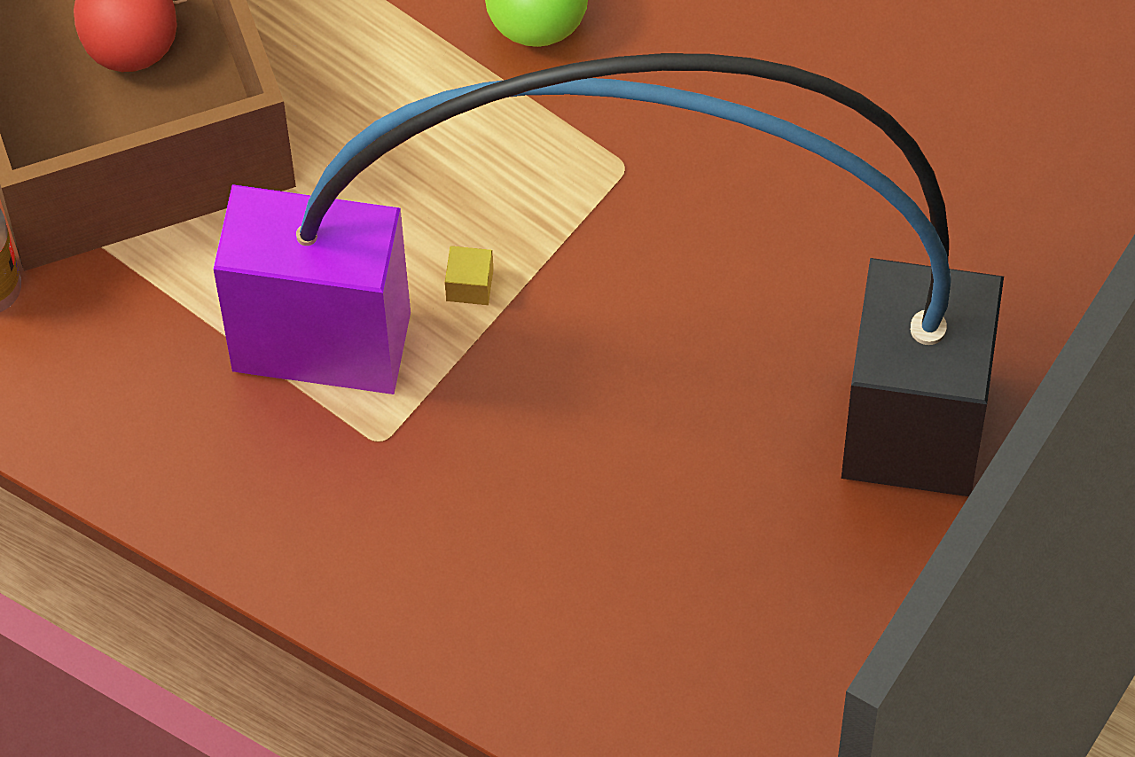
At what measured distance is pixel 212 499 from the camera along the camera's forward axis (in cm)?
287.7

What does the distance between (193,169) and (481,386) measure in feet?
0.81

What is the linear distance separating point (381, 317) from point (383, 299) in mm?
28

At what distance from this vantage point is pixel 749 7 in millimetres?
3047

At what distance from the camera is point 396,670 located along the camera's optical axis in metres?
2.82

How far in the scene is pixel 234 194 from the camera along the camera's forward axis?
280.4 centimetres

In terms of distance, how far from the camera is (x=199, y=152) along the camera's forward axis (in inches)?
114.04

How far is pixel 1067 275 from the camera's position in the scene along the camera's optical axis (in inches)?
116.00

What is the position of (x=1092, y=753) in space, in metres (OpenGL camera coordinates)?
(0.429, -0.307, -3.446)

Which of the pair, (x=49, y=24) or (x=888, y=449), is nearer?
(x=888, y=449)

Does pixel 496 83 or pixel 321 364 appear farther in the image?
pixel 321 364

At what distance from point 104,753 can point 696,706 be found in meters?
0.53

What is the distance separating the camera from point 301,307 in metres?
2.81

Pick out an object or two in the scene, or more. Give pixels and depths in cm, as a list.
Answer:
- block [469,275]: 291.6 cm

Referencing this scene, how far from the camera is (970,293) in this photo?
2773 mm

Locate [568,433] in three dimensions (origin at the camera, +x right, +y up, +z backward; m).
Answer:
(0.001, -0.038, -2.896)

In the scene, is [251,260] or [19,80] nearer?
[251,260]

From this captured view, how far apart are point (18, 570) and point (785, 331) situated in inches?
34.60
